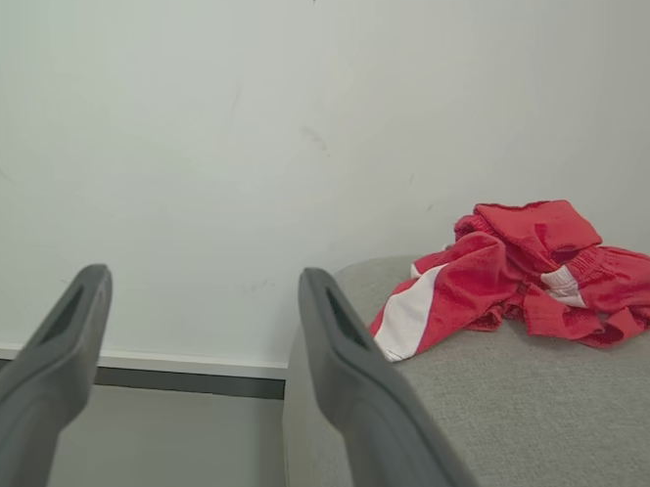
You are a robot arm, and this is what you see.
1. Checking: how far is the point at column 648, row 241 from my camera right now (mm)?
about 759mm
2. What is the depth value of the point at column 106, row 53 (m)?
about 0.544m
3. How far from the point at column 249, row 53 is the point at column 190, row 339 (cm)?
about 43.9cm
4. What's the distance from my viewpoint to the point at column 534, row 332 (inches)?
about 15.6in
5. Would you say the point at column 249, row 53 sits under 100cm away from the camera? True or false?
true
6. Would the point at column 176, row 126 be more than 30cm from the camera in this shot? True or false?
true
